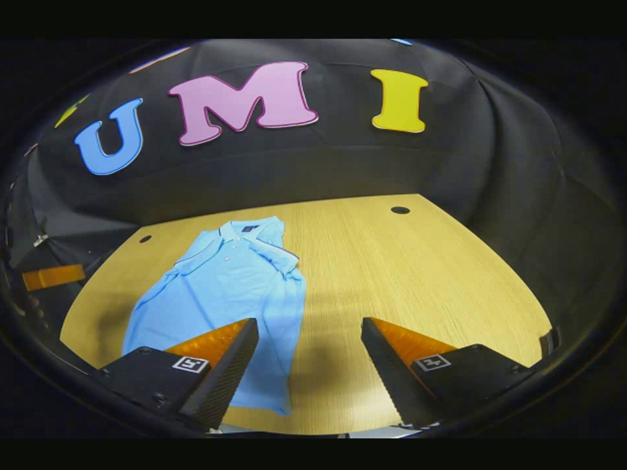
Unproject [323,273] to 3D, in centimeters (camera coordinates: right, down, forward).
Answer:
(1.9, 8.3, 38.5)

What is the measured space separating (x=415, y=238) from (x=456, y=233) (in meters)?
0.135

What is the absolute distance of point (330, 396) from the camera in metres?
0.172

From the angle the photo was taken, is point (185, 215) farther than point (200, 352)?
Yes

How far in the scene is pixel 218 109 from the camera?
42.4 centimetres

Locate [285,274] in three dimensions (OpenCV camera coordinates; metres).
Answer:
(-0.052, 0.082, 0.370)

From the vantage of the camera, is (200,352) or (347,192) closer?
(200,352)

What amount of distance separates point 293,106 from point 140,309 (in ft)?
2.130

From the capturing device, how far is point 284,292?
0.342 meters

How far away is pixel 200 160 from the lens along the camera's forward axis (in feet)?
1.720

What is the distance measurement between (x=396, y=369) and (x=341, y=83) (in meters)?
0.632

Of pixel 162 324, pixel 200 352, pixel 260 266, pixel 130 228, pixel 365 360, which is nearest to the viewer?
pixel 200 352

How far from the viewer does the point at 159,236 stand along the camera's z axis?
0.595 m

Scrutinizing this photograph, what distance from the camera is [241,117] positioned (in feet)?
1.477

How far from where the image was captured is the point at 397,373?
0.074m

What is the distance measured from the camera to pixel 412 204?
2.104 ft

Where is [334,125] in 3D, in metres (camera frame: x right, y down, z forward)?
(0.060, -0.344, 0.500)

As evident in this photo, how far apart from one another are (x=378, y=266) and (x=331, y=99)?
1.604 ft

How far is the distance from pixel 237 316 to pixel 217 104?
1.898 ft

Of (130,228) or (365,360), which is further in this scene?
(130,228)

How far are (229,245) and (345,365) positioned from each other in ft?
1.372

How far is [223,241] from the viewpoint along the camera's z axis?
0.519m

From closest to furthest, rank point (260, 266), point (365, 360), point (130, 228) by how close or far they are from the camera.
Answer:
point (365, 360) < point (260, 266) < point (130, 228)
